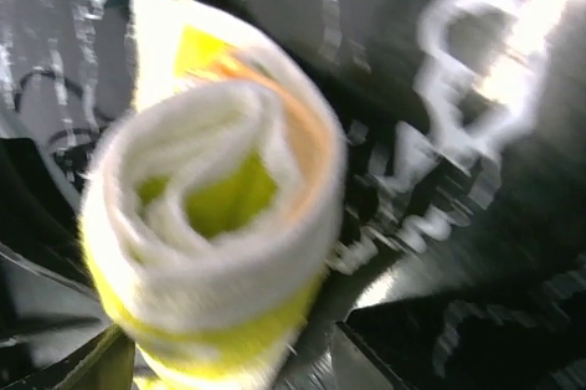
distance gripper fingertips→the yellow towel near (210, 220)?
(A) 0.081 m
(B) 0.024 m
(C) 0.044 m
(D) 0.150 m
C
